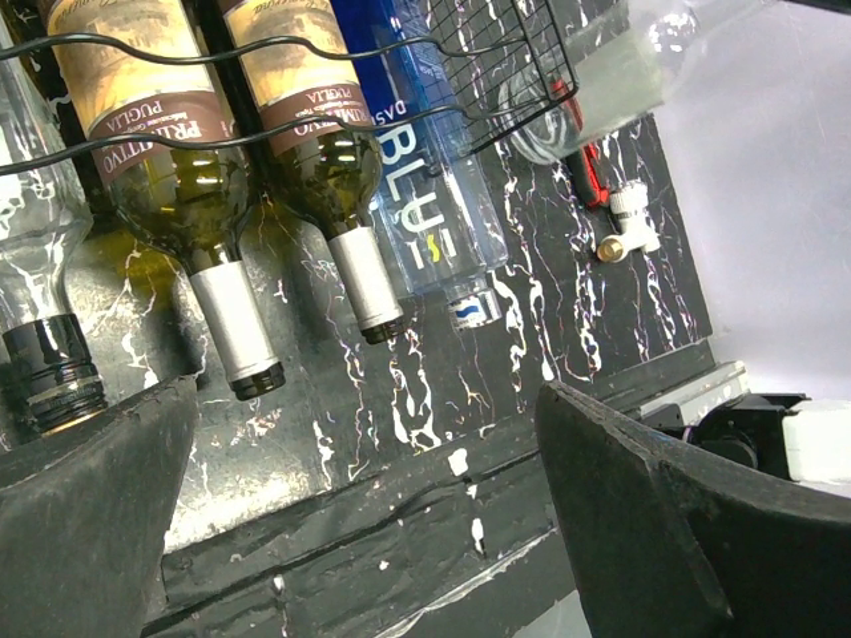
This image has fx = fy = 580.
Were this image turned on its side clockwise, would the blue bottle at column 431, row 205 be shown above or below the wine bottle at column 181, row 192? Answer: below
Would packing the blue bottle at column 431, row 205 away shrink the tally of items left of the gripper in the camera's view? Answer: no
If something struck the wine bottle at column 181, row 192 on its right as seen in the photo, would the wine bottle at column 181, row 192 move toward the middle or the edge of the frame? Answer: the edge
